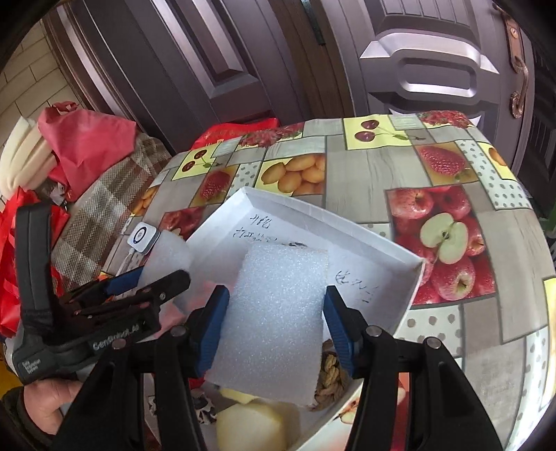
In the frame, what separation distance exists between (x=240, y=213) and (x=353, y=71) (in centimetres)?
55.1

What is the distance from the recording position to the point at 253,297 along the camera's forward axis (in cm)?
11.8

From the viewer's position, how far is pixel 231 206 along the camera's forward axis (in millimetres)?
294

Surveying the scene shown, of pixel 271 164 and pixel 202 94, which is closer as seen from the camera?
pixel 271 164

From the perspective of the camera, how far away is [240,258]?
0.267 metres

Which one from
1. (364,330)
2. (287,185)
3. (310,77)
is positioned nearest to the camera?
(364,330)

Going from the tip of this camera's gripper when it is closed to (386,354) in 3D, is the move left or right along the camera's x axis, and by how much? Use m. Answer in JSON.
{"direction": "right", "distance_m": 0.037}

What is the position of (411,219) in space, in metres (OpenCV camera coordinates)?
(0.161, -0.018, 0.217)

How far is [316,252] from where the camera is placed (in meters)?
0.140

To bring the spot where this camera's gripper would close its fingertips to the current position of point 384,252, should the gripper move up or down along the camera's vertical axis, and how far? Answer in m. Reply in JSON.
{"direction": "up", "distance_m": 0.020}

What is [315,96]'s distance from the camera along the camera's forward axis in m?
0.466

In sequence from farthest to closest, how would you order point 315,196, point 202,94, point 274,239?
point 202,94, point 315,196, point 274,239

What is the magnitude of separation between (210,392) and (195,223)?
26.1cm

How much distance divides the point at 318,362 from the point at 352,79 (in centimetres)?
68.9

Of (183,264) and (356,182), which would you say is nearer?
(183,264)

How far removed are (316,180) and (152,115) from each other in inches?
25.02

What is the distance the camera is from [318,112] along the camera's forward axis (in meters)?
0.505

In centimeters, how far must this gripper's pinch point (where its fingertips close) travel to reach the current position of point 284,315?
2.1

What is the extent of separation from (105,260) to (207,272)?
0.453 meters

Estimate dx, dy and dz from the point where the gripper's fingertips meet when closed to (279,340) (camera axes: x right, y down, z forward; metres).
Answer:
(0.000, 0.018, -0.029)

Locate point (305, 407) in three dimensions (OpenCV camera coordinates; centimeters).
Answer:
(2.6, 15.2, 14.0)

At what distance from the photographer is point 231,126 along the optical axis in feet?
2.363

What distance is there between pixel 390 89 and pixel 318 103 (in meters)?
0.254

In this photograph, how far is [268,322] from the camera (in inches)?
4.21

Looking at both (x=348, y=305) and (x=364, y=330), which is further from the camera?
(x=348, y=305)

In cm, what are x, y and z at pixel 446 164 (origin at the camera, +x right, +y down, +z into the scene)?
(25.4, -10.4, 23.2)

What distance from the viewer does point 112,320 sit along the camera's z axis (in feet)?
0.287
